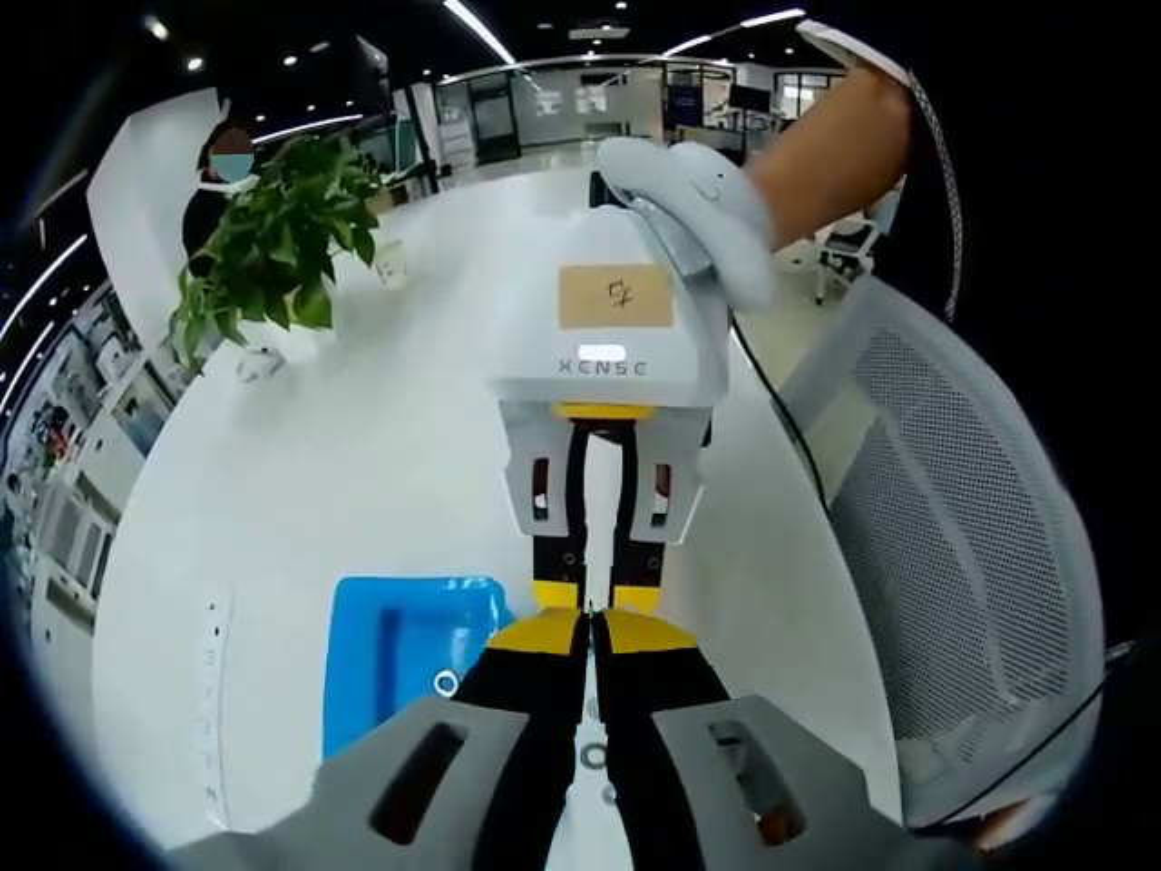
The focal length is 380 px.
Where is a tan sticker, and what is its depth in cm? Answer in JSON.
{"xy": [599, 294], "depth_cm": 8.0}
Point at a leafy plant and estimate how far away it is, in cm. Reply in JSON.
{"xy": [312, 204], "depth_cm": 34.1}
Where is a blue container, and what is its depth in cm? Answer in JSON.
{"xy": [401, 630], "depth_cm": 23.1}
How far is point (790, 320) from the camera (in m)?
1.708
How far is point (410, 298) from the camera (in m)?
0.581
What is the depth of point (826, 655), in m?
0.194
